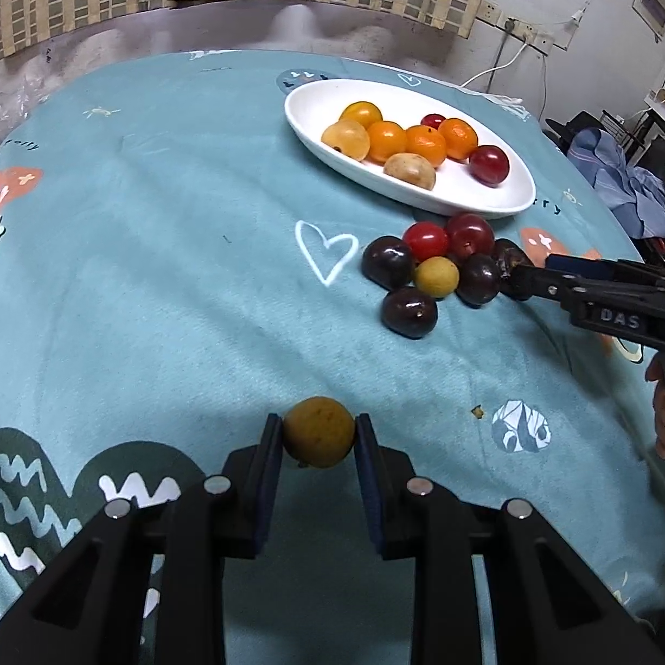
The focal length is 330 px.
With the small yellow-brown fruit seen at (318, 439) as the goal, is the required motion of the teal patterned cloth seen at (127, 264) to the left or to the right in the image?
right
Assuming the teal patterned cloth seen at (127, 264) stays put, should the small yellow-brown fruit seen at (318, 439) be carried down or up in the picture to reach it?
up
Is the small yellow-brown fruit seen at (318, 439) at a smaller or larger distance from the camera than the teal patterned cloth seen at (127, 264)? Say closer or farther.
closer
Based on the photo, is the small yellow-brown fruit seen at (318, 439) narrow enough to grip with fingers that open to 6 cm? Reply YES or NO.
YES
